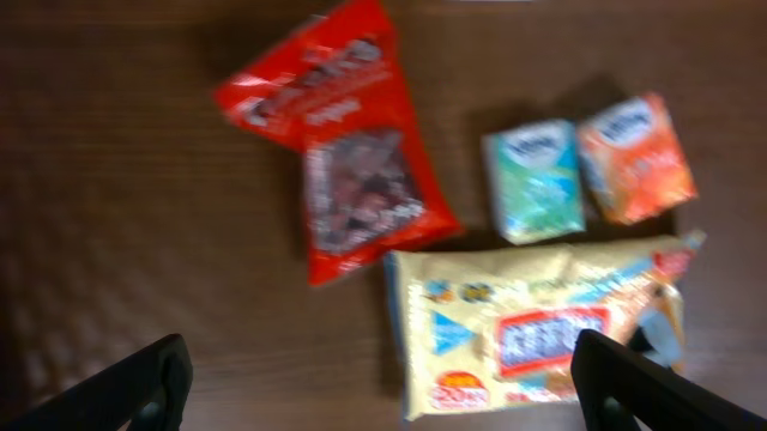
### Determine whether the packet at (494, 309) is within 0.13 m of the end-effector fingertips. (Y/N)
N

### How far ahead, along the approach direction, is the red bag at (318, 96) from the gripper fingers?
I'd say 15.6 cm.

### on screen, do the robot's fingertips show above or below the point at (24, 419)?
In the 2D image, the robot's fingertips are above the point at (24, 419).

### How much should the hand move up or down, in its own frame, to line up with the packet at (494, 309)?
Move the gripper 10.0 cm down.

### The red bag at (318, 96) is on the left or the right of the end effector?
Left.

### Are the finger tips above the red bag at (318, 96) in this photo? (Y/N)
N.

